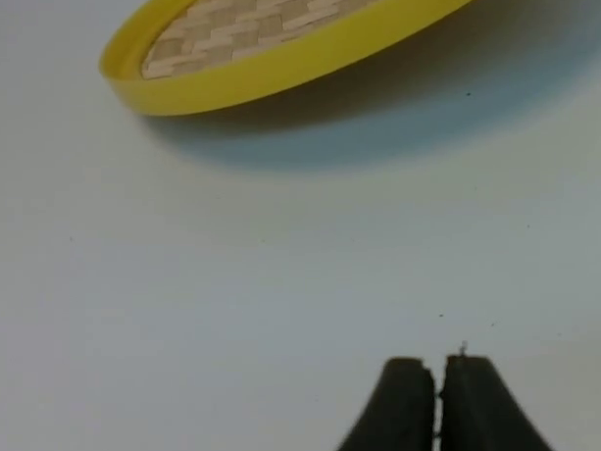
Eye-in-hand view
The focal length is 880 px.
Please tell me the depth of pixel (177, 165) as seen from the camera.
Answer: Approximately 40.6 centimeters.
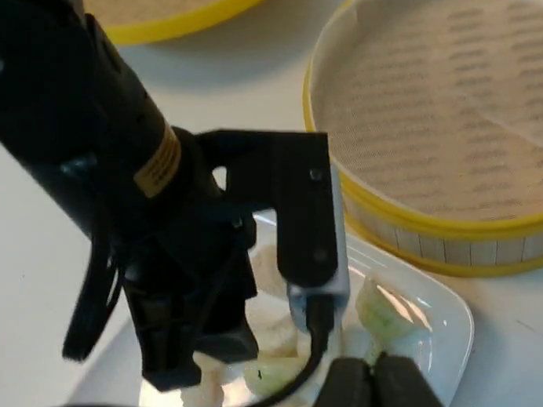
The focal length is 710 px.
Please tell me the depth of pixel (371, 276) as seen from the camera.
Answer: Approximately 52.4 centimeters.
